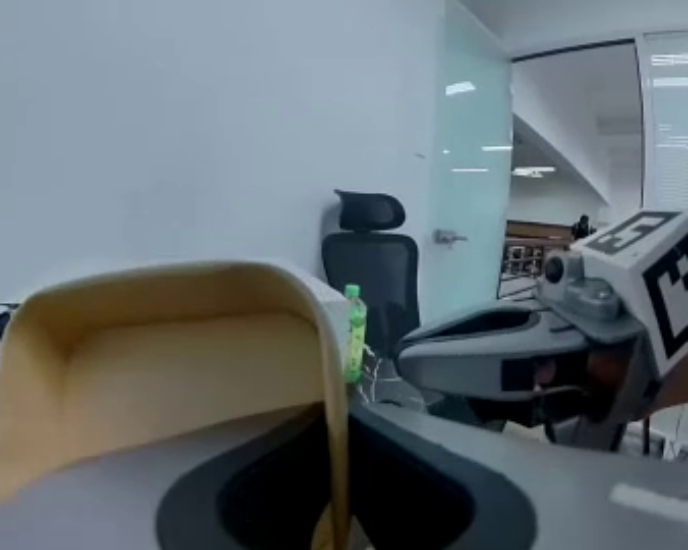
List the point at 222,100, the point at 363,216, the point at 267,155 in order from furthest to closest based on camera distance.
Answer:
the point at 363,216 > the point at 267,155 > the point at 222,100

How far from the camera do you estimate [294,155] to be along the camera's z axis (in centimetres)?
105.6

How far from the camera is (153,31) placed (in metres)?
0.68

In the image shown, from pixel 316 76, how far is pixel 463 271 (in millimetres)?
1354

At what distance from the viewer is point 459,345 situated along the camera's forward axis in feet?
0.56

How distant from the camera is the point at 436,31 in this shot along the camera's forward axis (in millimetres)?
1374

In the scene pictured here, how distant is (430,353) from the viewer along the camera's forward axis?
0.17m

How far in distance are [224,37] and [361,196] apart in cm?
74.8

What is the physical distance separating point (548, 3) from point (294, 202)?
91.48 inches

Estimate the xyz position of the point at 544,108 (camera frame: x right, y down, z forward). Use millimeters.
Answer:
(2229, -1813, 2774)

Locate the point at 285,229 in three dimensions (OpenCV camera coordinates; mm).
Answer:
(-212, -167, 1097)

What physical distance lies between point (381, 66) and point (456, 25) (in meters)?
0.79

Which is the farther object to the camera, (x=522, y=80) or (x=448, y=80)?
(x=522, y=80)

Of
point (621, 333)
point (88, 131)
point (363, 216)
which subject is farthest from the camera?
point (363, 216)

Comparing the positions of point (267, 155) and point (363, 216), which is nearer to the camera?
point (267, 155)

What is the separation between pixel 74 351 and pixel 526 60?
268.8cm

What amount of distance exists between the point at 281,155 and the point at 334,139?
0.809 feet

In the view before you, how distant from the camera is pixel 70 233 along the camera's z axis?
0.68 meters

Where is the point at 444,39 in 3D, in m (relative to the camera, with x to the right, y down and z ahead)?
(0.574, -1.323, 1.416)

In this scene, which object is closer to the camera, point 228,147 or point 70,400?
point 70,400

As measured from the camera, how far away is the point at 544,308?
7.44 inches

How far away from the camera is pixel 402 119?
133.6 centimetres

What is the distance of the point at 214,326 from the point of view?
139mm
